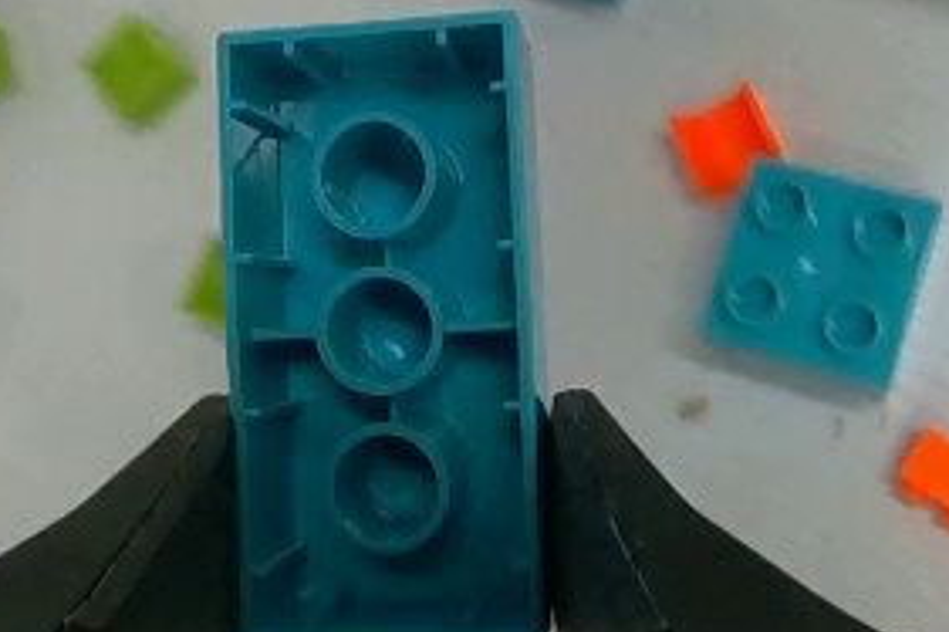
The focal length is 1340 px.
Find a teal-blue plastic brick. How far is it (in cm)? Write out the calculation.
Pixel: (379, 140)
Edge pixels: (227, 339), (538, 327)
Size in pixels = √((538 − 227)² + (339 − 327)²) = 311 px
Physical size ≈ 3.2 cm
Distance from the camera = focal length × physical size / size in pixels = 1340 × 3.2 / 311 = 13.8 cm
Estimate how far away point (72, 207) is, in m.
0.282
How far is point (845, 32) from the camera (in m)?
0.241
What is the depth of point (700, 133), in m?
0.239
